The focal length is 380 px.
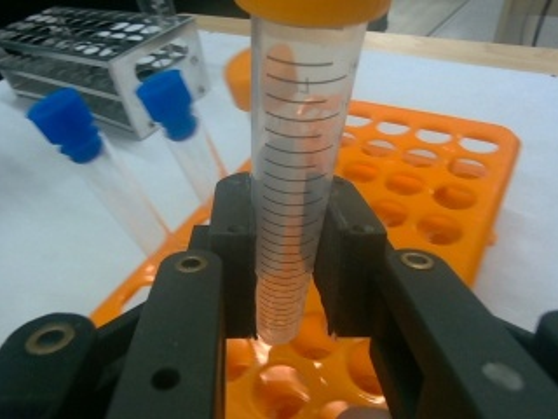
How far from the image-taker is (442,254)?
0.502 feet

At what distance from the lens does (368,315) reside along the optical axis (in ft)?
0.270

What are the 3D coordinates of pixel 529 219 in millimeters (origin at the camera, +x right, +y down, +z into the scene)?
(142, 5, 225)

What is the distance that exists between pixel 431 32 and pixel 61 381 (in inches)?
97.17

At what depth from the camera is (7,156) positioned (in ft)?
1.137

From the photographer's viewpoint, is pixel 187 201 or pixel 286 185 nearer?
pixel 286 185

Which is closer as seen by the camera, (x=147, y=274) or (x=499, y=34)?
(x=147, y=274)

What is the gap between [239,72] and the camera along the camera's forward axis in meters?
0.109

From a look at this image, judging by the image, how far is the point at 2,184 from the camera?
0.313 metres

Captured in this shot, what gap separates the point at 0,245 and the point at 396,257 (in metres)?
0.290

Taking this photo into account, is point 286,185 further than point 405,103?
No

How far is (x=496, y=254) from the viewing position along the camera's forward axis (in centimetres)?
21.1

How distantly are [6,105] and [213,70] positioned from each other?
0.831 ft

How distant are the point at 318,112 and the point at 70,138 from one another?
89mm

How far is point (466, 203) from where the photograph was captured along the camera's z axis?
0.576 ft

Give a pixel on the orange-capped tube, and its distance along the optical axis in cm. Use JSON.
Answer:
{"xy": [304, 157], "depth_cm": 6.1}

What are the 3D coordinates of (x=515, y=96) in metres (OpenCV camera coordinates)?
(0.188, -0.090, 0.314)

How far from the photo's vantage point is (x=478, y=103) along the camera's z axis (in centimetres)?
31.2
